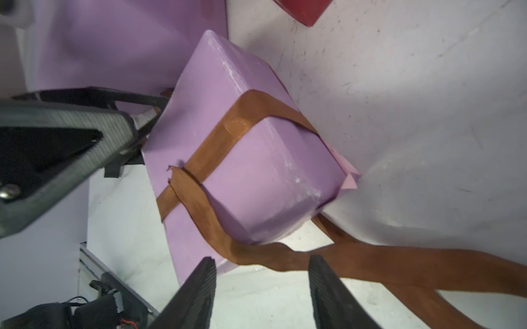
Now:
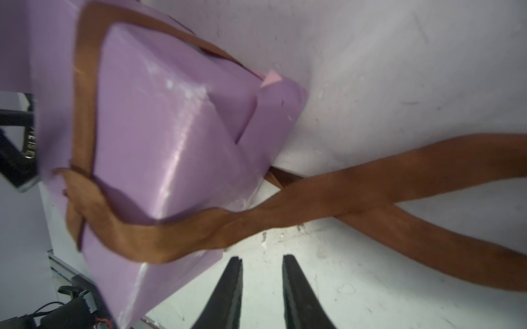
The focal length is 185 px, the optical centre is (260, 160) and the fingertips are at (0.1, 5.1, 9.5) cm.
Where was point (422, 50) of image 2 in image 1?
[476, 151]
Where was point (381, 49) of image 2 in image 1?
[441, 144]
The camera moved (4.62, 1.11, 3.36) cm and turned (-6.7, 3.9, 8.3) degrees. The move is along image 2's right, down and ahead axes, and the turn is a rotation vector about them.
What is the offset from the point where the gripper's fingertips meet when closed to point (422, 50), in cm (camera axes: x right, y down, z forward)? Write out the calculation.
Match in image 1: (476, 151)
Lens distortion: small, but non-square pixels can throw off triangulation
Depth ≈ 8.4 cm
Right of the camera ≈ 7.4 cm
Down from the camera ≈ -4.7 cm
Offset = (right, down, depth) - fingertips = (7.4, -4.7, 8.4) - (0.1, 5.1, 9.5) = (7.3, -9.8, -1.1) cm
Between the fingers? no
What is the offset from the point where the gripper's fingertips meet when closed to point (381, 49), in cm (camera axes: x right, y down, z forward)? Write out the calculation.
Match in image 1: (441, 144)
Lens distortion: small, but non-square pixels can throw off triangulation
Depth ≈ 9.2 cm
Right of the camera ≈ 6.0 cm
Down from the camera ≈ -5.2 cm
Offset = (right, down, depth) - fingertips = (6.0, -5.2, 9.2) - (0.1, 5.1, 9.5) = (5.9, -10.3, -0.3) cm
Between the fingers? no
